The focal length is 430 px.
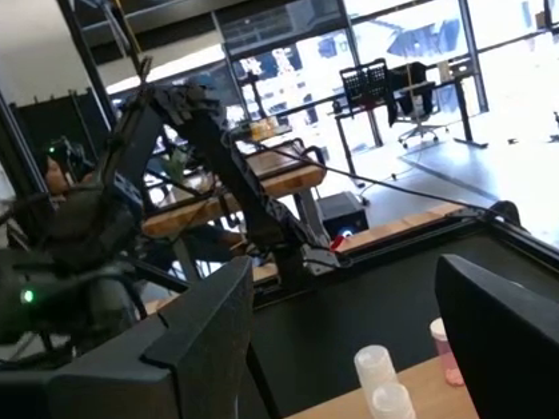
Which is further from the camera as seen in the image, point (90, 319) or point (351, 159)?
point (351, 159)

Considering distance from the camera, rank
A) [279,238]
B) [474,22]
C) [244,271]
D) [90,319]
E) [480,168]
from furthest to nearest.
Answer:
[474,22] > [480,168] > [279,238] > [90,319] > [244,271]

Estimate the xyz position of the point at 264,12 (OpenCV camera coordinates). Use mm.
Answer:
(-119, -1654, 3691)

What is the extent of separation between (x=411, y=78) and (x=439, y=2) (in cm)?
83.8

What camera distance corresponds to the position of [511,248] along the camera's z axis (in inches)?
26.56

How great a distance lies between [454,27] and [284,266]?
12.064ft

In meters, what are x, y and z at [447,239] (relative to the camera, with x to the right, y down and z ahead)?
(0.303, 0.054, 0.768)

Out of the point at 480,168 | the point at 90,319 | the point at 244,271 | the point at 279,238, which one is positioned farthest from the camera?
the point at 480,168

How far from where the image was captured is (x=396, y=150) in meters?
3.740

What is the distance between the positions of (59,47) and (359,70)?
7.691 feet

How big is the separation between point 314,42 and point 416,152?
1.293 m

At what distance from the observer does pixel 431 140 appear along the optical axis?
3.786 m

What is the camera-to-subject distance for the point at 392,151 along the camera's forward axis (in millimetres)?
3719

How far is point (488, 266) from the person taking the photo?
65.1 cm

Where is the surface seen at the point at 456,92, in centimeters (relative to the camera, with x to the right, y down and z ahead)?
(147.0, -96.7, 351.8)

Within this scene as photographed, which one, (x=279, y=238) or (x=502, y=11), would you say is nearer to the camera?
(x=279, y=238)

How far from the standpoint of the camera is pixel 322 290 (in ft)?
2.445

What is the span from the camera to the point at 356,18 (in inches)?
144.53

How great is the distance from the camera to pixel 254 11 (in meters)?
3.688

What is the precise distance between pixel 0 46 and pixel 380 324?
3.927 meters

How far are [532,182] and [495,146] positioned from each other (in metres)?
0.907

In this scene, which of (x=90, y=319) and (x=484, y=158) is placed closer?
(x=90, y=319)

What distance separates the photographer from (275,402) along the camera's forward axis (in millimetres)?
521
